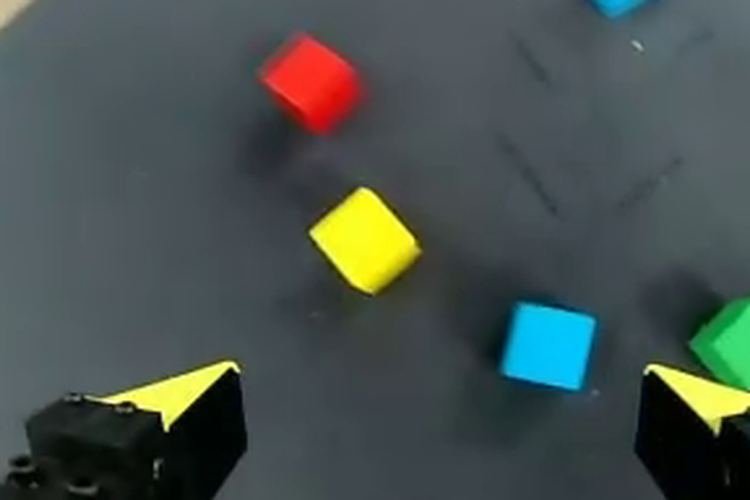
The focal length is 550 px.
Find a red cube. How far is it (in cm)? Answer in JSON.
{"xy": [305, 76], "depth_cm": 24.7}
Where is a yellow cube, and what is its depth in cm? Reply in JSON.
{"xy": [365, 240], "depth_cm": 22.1}
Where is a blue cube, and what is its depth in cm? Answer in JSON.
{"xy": [550, 342], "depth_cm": 20.4}
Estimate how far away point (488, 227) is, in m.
0.250
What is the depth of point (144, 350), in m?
0.239
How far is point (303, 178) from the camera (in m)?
0.263
